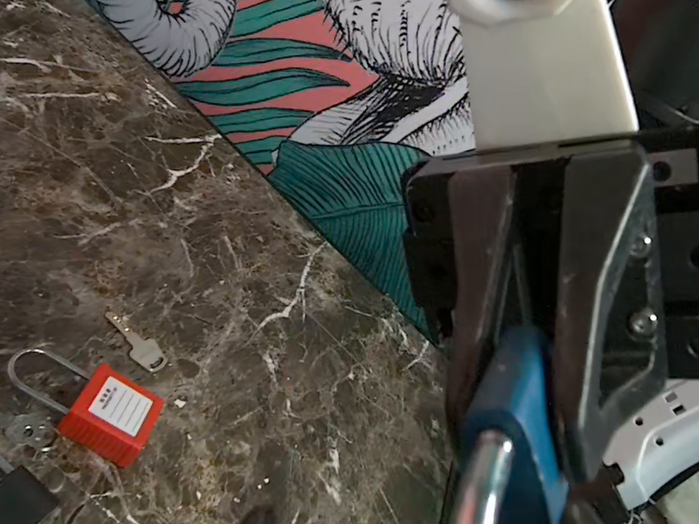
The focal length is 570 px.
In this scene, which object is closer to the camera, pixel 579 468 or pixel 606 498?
pixel 579 468

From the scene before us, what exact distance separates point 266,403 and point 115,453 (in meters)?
0.133

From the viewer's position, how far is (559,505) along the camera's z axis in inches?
3.99

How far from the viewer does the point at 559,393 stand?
10.6 centimetres

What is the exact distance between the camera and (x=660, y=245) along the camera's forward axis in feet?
0.519

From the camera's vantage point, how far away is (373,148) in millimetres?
737

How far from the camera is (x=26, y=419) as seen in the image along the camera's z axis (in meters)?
0.351

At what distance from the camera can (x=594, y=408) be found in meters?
0.108

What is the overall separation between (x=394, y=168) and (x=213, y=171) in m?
0.230

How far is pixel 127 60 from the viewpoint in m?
0.673

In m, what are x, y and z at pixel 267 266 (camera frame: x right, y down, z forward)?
(-0.079, 0.001, 0.592)

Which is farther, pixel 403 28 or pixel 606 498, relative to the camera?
pixel 403 28

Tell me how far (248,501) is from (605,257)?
34.4cm

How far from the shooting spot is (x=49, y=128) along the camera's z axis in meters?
0.517

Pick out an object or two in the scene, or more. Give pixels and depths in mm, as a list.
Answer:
- small flat silver key [138,345]: 430 mm
- boxy red padlock [109,417]: 359 mm
- blue padlock [515,421]: 94 mm

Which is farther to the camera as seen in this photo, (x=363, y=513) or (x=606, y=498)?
(x=363, y=513)

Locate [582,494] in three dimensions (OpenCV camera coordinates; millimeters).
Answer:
(173, 158, 419)

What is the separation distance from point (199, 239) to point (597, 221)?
0.462 metres
